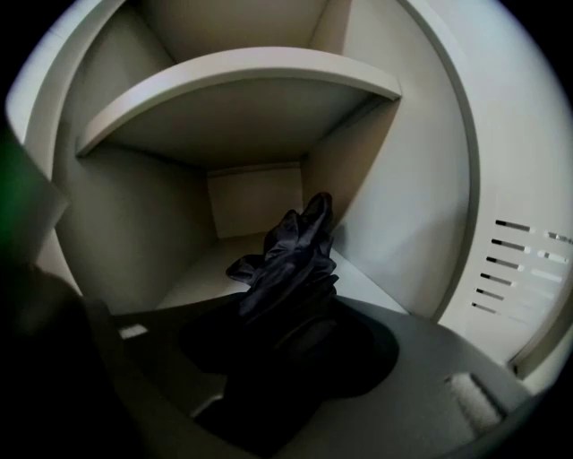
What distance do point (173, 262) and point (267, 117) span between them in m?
0.260

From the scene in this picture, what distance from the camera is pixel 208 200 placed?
36.7cm

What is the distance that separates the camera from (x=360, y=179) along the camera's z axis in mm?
146

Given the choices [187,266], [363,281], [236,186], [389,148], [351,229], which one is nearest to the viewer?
[389,148]

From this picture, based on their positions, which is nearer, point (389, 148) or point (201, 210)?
point (389, 148)

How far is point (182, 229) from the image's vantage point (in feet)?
0.740

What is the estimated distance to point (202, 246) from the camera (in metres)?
0.302

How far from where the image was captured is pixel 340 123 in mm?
157

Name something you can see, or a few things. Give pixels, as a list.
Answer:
- shelf [242,75]
- black umbrella [291,260]

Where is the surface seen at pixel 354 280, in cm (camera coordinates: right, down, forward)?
(8.4, 6.8, 15.7)

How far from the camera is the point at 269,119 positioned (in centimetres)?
14.5

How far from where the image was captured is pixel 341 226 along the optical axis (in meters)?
0.209

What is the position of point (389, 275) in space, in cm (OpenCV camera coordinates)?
(10.6, 5.0, 11.7)

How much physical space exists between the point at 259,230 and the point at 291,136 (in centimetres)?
29.8

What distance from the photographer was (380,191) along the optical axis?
0.119 m

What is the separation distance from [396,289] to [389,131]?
0.149m

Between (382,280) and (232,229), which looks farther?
(232,229)

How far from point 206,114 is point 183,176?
0.647 feet
